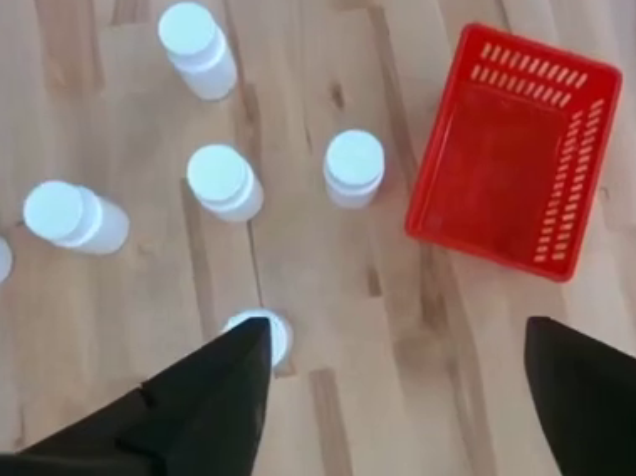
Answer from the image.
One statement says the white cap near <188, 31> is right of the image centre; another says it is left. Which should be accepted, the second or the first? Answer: The second.
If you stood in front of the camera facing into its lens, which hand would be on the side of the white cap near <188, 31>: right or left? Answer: Right.
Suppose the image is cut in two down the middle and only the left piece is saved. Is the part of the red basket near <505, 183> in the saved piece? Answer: No.
